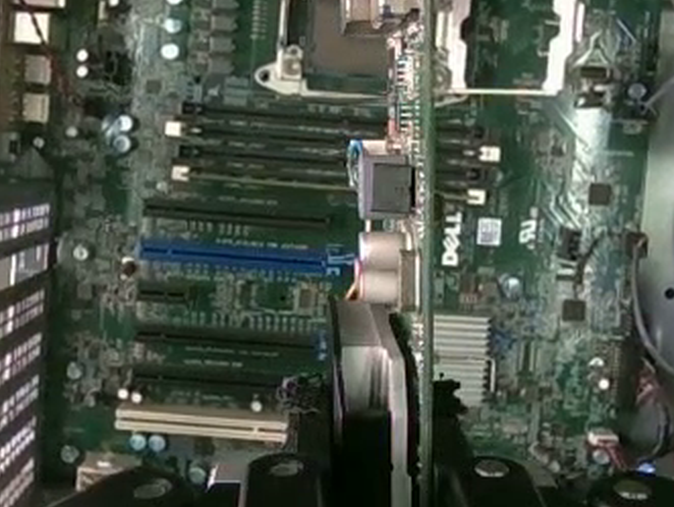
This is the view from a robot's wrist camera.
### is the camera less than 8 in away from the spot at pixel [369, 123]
no

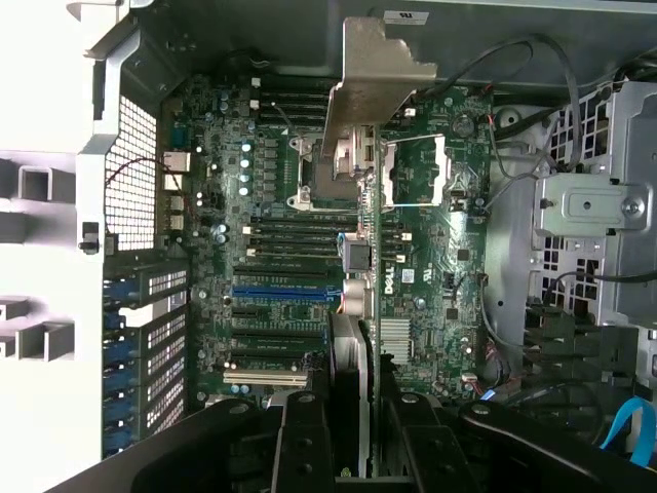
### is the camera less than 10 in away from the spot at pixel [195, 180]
no

